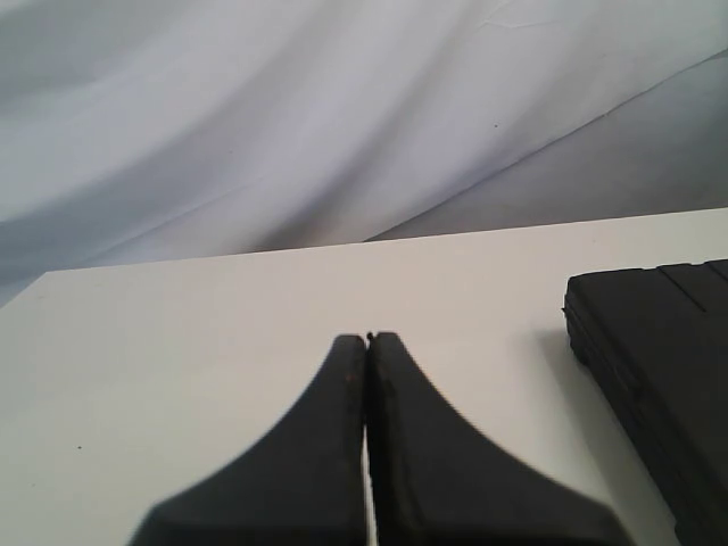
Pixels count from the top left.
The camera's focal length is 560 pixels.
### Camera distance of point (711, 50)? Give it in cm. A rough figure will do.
88 centimetres

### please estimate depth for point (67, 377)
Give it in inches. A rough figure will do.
20 inches

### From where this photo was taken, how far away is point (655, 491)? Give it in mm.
325 millimetres

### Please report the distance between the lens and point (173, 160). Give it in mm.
947 millimetres

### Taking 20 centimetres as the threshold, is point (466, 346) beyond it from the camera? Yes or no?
yes

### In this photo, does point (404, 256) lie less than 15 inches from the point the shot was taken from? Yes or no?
no

